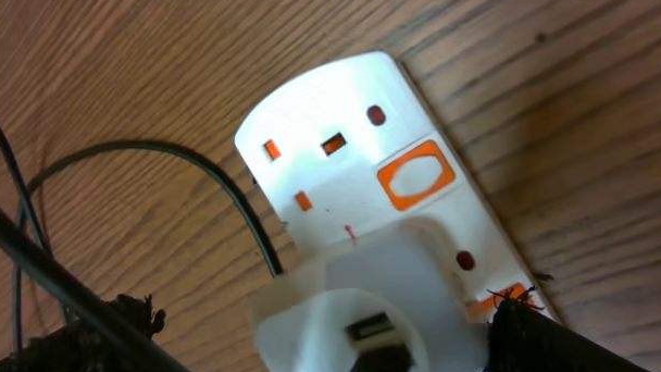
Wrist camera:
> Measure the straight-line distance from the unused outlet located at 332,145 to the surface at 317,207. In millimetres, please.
23
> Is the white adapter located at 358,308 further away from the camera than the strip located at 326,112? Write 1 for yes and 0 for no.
0
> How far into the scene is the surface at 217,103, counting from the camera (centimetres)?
16.4
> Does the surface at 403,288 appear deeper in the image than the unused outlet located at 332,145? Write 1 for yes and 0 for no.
0
